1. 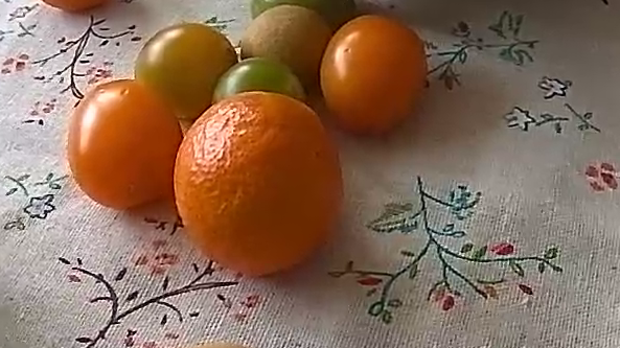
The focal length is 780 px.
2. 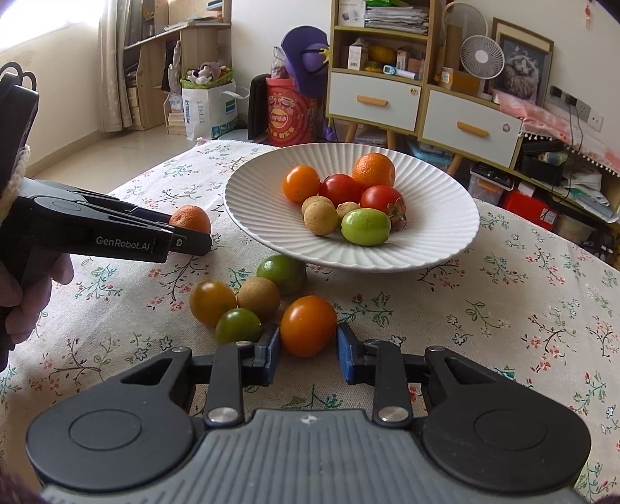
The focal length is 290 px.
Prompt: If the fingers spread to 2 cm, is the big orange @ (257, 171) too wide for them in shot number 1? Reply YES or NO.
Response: YES

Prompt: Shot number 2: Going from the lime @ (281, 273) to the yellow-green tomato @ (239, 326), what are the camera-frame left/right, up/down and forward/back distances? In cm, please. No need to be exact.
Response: left by 2 cm, down by 3 cm, back by 3 cm

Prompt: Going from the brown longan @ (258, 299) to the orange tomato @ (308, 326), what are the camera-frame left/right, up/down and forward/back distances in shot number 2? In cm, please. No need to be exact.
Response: right by 3 cm, down by 1 cm, back by 3 cm

